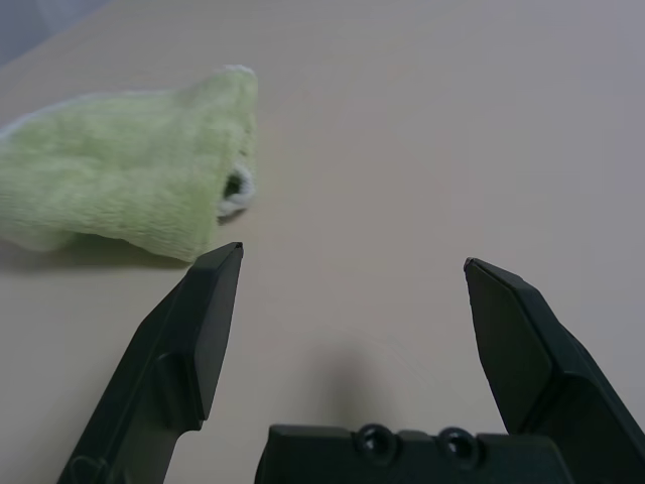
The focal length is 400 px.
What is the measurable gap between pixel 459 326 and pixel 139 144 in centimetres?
18.3

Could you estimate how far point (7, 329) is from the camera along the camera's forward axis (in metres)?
0.190

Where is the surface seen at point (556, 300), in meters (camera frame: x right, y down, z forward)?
(0.102, 0.025, 0.173)

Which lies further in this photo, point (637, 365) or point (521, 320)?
point (637, 365)

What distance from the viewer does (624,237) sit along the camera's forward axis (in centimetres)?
19.3

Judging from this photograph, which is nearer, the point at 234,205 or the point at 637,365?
the point at 637,365

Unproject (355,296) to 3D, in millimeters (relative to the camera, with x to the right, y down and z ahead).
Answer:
(15, 25, 187)

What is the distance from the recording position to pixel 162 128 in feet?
0.708

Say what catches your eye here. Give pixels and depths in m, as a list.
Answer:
- lime-green towel [130,197]: 0.189 m

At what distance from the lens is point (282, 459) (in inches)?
2.23

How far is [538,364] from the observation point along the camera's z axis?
0.273 ft

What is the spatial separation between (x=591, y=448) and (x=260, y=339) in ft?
0.421

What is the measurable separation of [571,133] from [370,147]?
129mm

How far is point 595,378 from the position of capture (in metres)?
0.076

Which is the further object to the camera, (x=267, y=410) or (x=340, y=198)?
(x=340, y=198)

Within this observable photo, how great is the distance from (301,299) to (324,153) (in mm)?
112

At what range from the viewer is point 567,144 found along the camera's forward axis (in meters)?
0.247

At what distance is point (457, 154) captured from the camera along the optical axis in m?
0.247
